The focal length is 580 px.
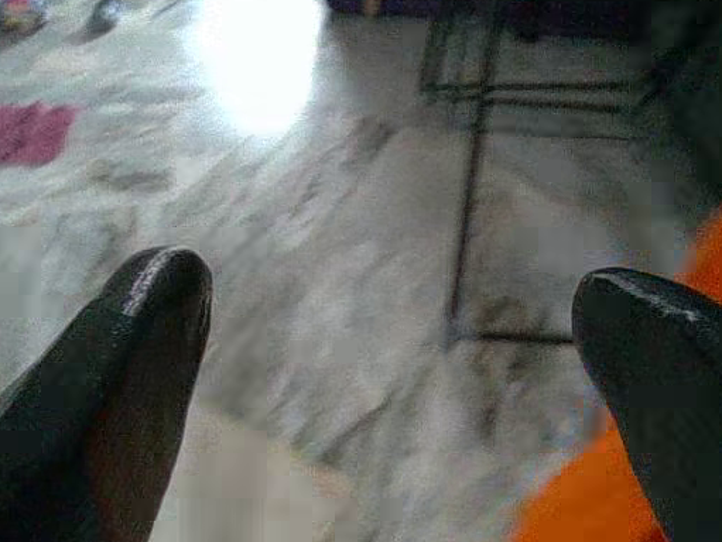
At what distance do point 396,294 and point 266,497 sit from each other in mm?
394

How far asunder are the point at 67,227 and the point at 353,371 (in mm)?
620

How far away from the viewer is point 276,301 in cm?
97.8

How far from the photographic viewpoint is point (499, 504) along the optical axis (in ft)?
2.558

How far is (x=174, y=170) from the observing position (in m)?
1.196

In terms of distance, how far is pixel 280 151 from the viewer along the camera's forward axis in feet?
4.114

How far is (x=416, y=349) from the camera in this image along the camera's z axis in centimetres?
92.8

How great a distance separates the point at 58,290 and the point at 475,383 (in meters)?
0.713

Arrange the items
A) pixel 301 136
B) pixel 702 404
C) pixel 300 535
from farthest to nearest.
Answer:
pixel 301 136
pixel 300 535
pixel 702 404

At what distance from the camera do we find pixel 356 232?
1.094 metres

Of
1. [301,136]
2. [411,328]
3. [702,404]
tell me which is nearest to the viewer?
[702,404]

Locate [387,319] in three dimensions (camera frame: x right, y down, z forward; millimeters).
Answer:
(44, 81, 962)

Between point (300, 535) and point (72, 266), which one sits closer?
point (300, 535)

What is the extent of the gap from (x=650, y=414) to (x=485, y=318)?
901 mm

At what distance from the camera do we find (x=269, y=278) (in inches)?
39.75

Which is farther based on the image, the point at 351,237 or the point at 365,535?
the point at 351,237

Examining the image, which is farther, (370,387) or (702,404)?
(370,387)

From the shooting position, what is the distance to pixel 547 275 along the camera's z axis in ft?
3.383

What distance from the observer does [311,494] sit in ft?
2.553

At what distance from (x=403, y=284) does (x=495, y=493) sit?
1.230 feet

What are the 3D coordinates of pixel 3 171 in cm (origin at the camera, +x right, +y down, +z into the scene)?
(-74.5, -20.8, 117.4)

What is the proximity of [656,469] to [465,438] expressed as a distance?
79.7 centimetres

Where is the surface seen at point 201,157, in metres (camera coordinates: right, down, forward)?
(-0.347, -0.247, 1.228)
